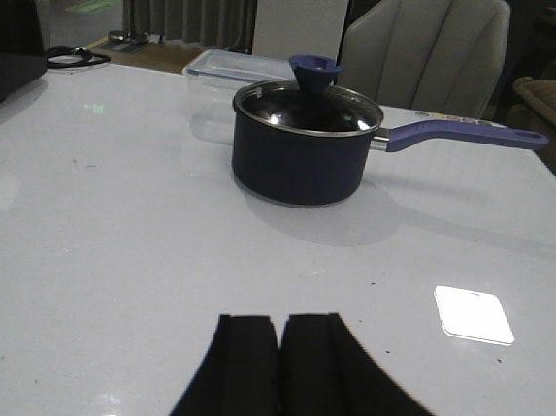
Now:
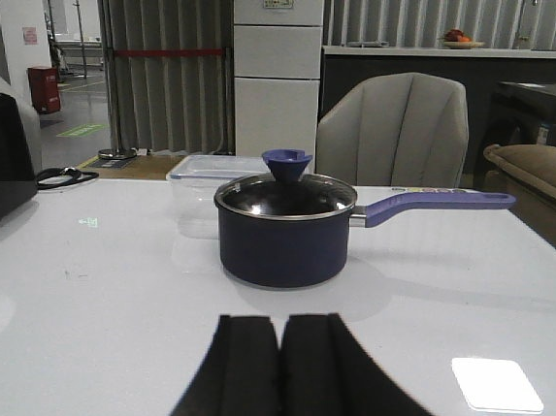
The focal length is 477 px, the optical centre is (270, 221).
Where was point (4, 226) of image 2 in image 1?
[11, 103]
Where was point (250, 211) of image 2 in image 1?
[270, 121]
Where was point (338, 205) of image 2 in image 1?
[361, 124]
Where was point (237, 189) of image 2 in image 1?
[258, 94]
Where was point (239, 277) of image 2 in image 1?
[249, 188]
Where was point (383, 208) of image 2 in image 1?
[408, 133]
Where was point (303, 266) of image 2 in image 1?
[316, 184]
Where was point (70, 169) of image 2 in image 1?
[81, 49]
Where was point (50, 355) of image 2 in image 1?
[57, 242]
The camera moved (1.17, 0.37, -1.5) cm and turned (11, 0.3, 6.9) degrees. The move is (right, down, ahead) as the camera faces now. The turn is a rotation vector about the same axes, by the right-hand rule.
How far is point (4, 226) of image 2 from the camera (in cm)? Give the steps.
Match in image 1: (11, 103)
Lens distortion: small
Corrected for the turn = (11, 103) rotated by (-11, -0.3, -6.9) degrees = (7, 228)
Parallax in x = 7 − 4 = 3 px, too small to triangulate
Depth by eye ≈ 70.1 cm
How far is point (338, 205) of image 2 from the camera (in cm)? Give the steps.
Match in image 1: (361, 124)
Lens distortion: small
Corrected for the turn = (361, 124) rotated by (-11, -0.3, -6.9) degrees = (350, 207)
Parallax in x = 350 − 338 = 12 px
Pixels from centre = 350 − 270 = 80 px
Depth = (focal length × move right − pixels from centre × move ahead) / parallax = (477 × 1.17 − 80 × (-1.5)) / 12 = (558.09 − (-120)) / 12 = 678.09 / 12 = 56.5 cm
